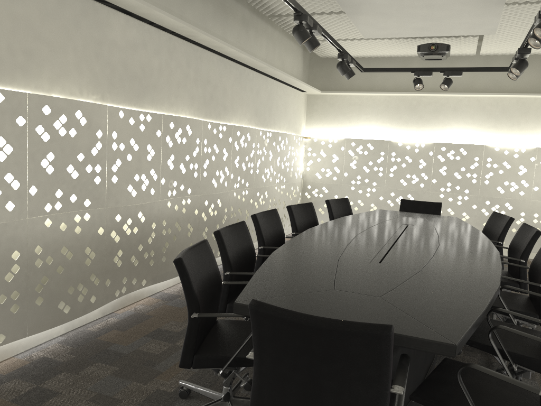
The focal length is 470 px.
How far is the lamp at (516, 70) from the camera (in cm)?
383.3
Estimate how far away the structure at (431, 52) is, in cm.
499.1
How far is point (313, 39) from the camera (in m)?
3.198
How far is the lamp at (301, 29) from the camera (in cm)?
305.4
